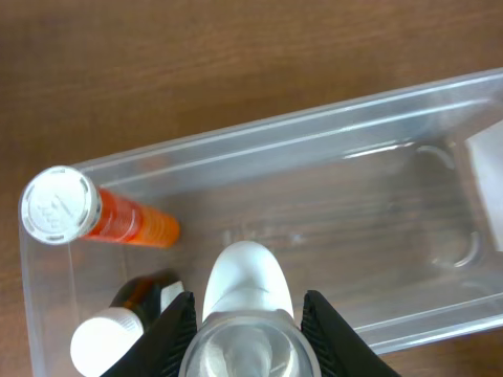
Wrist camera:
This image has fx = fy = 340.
- depth from camera for the white cap at pixel (60, 209)
I need it in meters. Round it.
= 0.15
- open gripper how much for the white cap at pixel (60, 209) in meters? Round it.
= 0.03
